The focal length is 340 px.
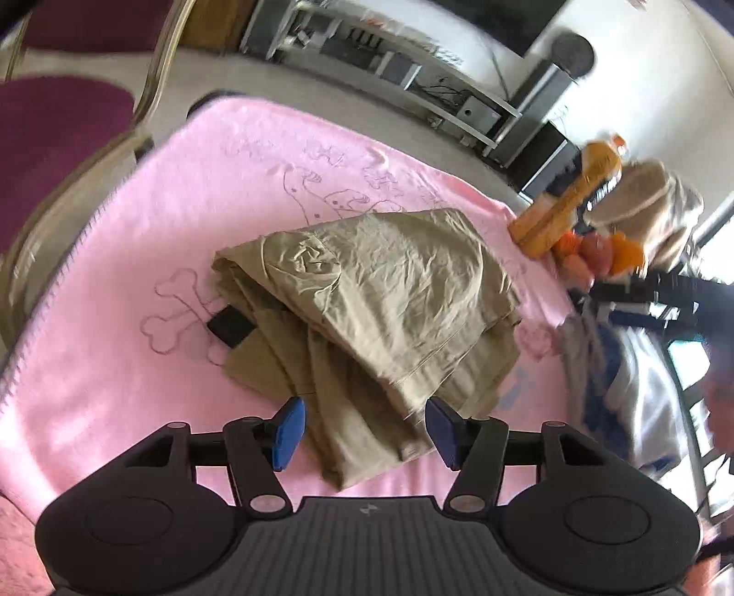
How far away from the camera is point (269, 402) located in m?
0.209

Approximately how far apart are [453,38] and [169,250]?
7.616 ft

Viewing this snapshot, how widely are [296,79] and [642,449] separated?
2.187 metres

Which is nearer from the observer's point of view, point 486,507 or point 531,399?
point 486,507

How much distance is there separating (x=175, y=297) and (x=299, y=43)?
2.203 m

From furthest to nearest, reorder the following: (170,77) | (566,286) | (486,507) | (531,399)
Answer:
(170,77) > (566,286) > (531,399) > (486,507)

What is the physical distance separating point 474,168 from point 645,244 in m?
1.154

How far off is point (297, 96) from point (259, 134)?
1425 millimetres

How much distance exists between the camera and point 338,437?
7.49 inches

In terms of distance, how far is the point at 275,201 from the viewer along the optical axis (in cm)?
31.8

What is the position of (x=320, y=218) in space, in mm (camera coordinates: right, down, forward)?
(-51, -107, 335)

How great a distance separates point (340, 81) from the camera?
5.929 feet

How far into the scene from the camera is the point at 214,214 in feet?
0.894

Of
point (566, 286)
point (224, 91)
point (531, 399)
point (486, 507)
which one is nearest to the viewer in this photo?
point (486, 507)

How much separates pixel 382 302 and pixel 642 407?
0.306 meters

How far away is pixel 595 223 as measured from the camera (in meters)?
1.352

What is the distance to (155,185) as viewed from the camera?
0.840 ft

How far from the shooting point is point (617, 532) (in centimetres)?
4.1

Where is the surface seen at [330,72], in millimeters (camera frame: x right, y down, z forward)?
(-259, -1602, 1742)

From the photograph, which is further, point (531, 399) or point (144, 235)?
point (531, 399)

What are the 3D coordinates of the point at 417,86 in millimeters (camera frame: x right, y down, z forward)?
(316, -1582, 1868)

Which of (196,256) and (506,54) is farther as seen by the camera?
(506,54)

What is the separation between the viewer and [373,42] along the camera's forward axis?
1.599 m
